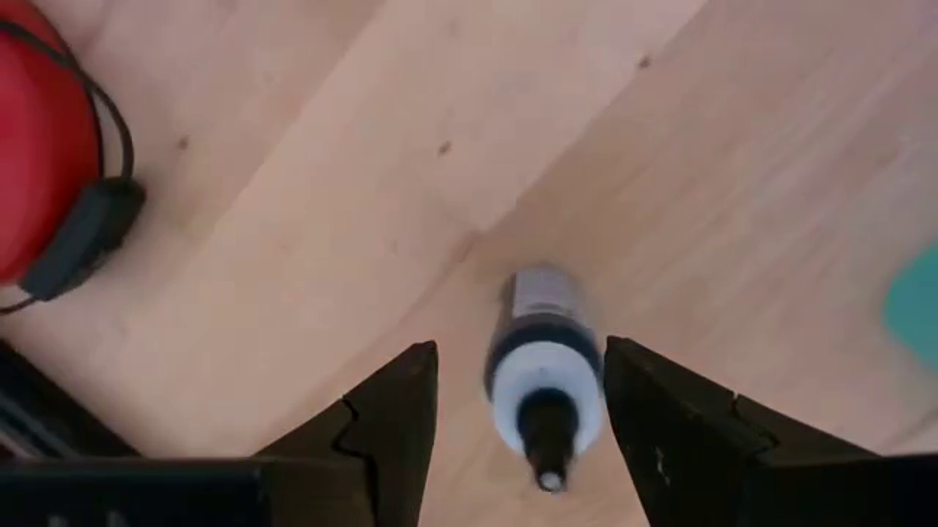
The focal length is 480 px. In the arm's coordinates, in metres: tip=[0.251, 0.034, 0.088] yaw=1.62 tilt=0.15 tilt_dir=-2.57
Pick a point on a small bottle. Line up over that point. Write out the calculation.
Small bottle: at (545, 360)
Spot straight below the gripper: (515, 264)
Offset right in the picture ≈ 0.008 m
Offset up in the picture ≈ -0.005 m
Picture right, in the arm's axes = (cos(yaw), sin(yaw)) = (cos(1.62), sin(1.62)) = (-0.049, 0.999)
Picture up, in the arm's axes = (-sin(yaw), cos(yaw)) = (-0.999, -0.049)
Move = offset right · picture right + offset up · picture up = 0.008 · (-0.049, 0.999) + (-0.005) · (-0.999, -0.049) = (0.005, 0.008) m
Goal = tip + move = (0.251, 0.034) + (0.005, 0.008) = (0.256, 0.042) m
Distance to move = √(0.005² + 0.008²) = 0.009 m
Lined up before the move (within 0.02 m)? 0.009 < 0.02, so yes
